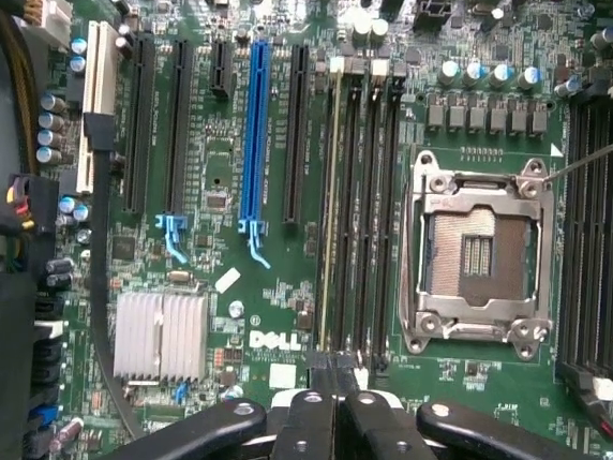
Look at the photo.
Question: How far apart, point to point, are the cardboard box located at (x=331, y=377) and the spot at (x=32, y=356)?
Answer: can't see any cardboard box

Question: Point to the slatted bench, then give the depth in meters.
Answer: not in frame

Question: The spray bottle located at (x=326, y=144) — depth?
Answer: spray bottle not visible

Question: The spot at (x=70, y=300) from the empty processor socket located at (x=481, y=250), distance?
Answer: 0.216 metres

